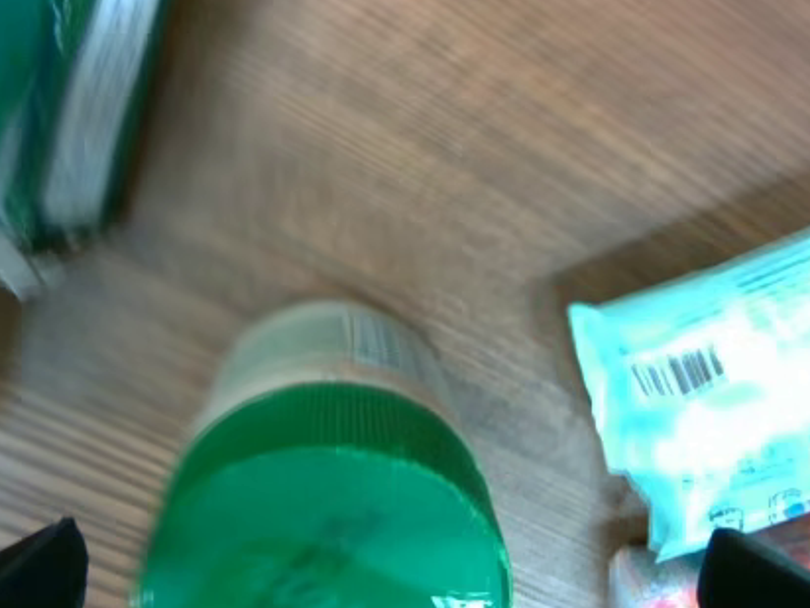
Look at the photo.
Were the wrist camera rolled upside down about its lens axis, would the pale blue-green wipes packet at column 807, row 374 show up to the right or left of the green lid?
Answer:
Left
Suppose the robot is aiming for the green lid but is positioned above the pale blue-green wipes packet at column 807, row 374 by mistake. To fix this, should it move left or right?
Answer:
Left
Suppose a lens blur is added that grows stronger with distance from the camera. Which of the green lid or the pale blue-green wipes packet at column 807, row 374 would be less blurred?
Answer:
The green lid
